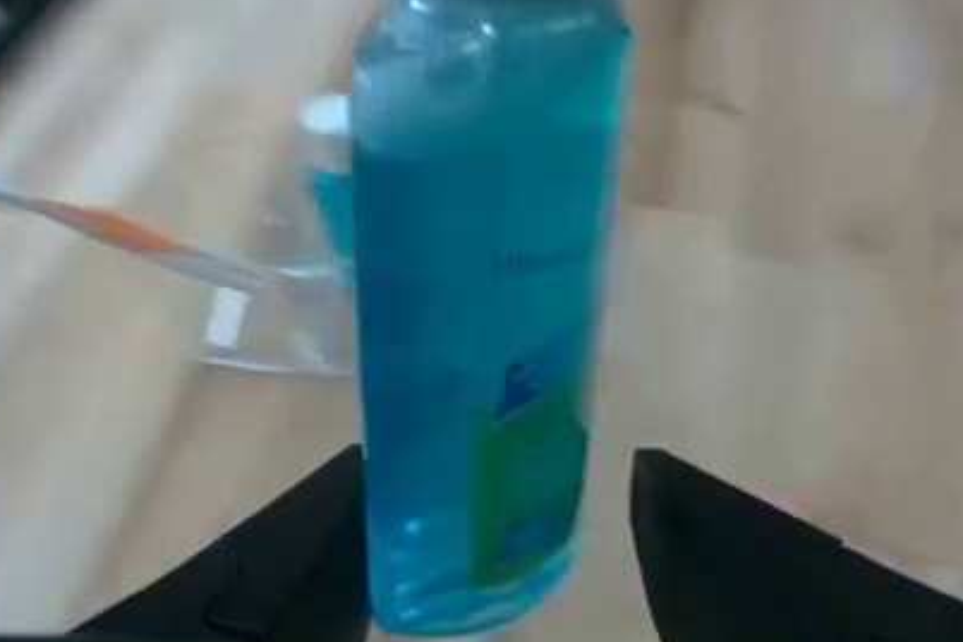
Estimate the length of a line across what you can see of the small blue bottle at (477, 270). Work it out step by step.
Actual size ≈ 2.4 cm
Endpoints: (358, 270), (602, 270)
Size in the image = 602 - 358 = 244 px
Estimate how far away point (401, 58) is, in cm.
6.7
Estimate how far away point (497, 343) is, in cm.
7.4
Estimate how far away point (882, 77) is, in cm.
39.2
